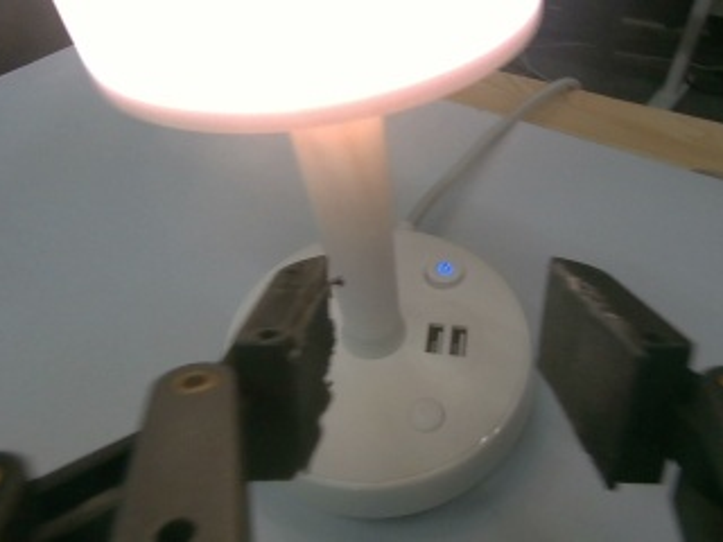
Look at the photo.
Length of the straight line joining the blue-lit button @ (443,272) and the spot at pixel (376,339)?
[A] 23 mm
[B] 177 mm
[C] 90 mm
[D] 46 mm
D
Distance between the spot at pixel (371,409) and the stem @ (353,238) please
[A] 122 mm
[B] 62 mm
B
Which has more distance from the camera: the spot at pixel (396,497) or the blue-lit button @ (443,272)?
[A] the blue-lit button @ (443,272)
[B] the spot at pixel (396,497)
A
More than 95 mm between the camera and the stem @ (353,238)?
[A] No
[B] Yes
B
Quick check: how far is the spot at pixel (229,193) from the spot at pixel (511,412)?
[A] 100 mm
[B] 463 mm
[C] 215 mm
C
I want to know how far the spot at pixel (152,152) is from the camera.
[A] 176 mm
[B] 90 mm
[C] 343 mm
[D] 46 mm
C
The spot at pixel (396,497) from the spot at pixel (152,152), distance?
[A] 182 mm
[B] 288 mm
B
the spot at pixel (511,412) further than 70 mm from cam
[A] Yes
[B] No
A
